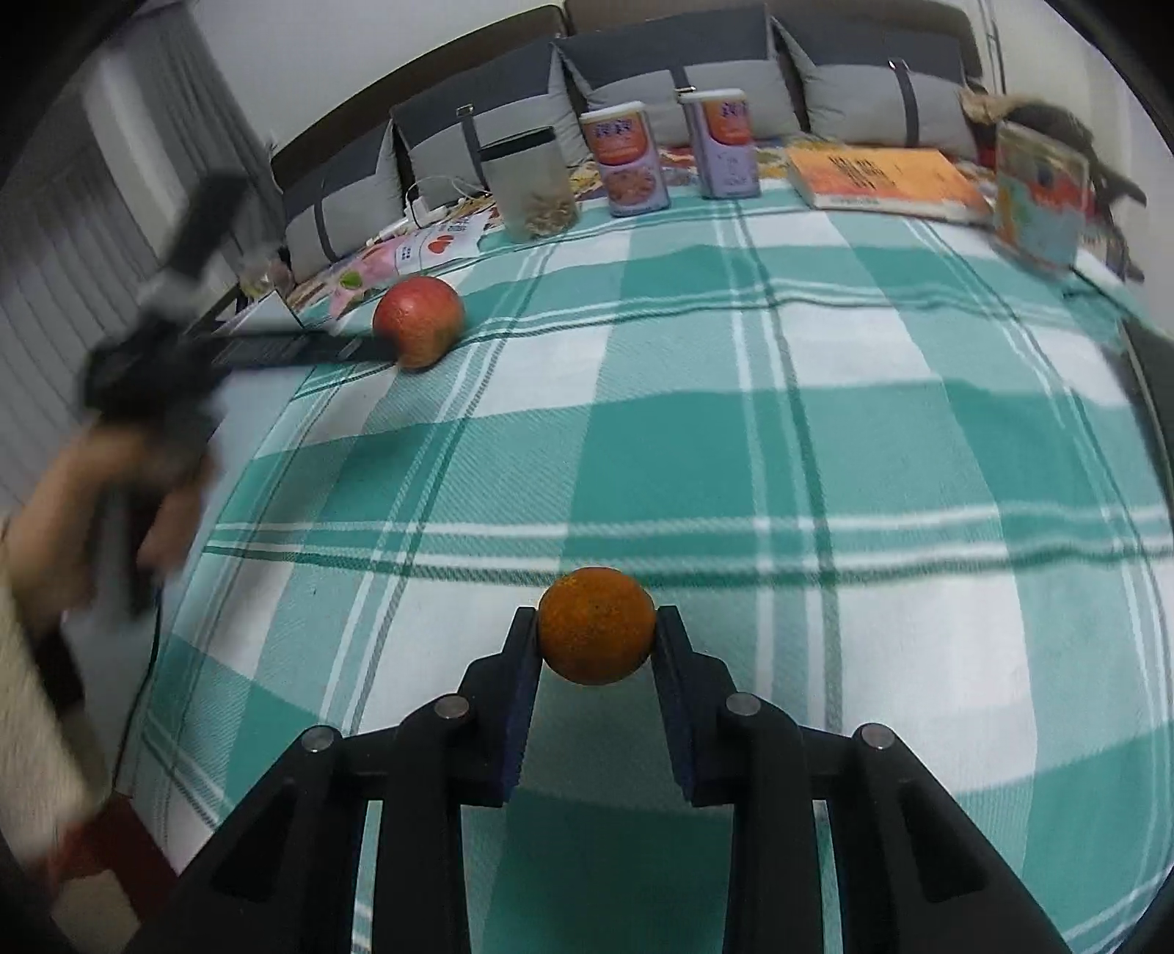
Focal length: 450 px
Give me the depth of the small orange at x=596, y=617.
4.3 inches

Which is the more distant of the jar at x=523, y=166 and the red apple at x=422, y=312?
the jar

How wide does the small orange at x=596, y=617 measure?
1.1 inches

